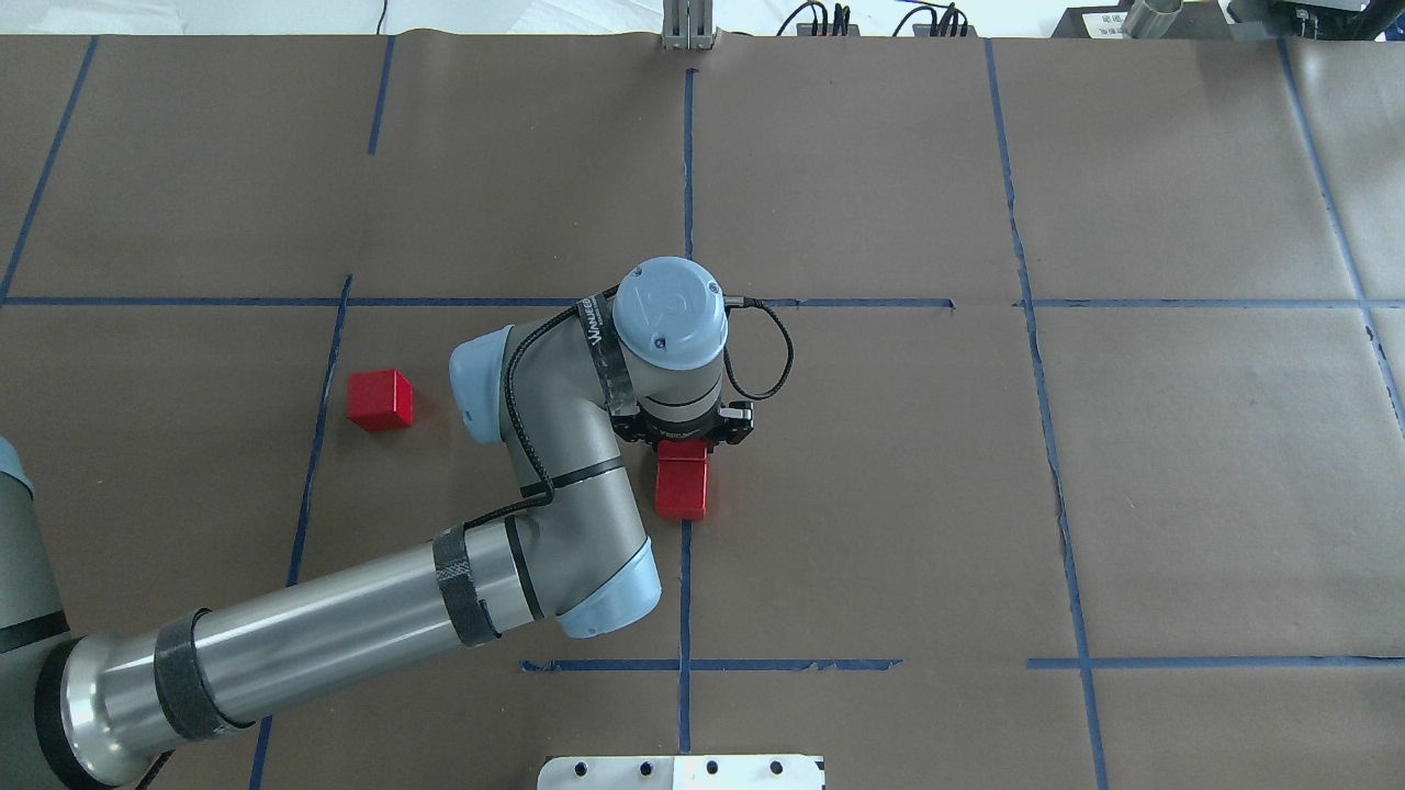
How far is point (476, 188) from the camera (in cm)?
95.0
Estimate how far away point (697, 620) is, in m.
0.772
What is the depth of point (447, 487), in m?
0.819
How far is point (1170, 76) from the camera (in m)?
1.025
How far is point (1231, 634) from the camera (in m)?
0.770
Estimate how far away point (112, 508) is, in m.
0.805
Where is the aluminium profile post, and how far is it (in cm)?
(687, 24), 99.3 cm
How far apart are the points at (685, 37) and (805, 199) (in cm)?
27.8
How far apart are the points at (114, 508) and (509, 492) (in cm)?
41.2
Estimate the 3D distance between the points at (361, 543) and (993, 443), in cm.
68.0
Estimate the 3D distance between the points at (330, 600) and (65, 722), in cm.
14.7
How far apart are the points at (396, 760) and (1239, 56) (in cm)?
132.3
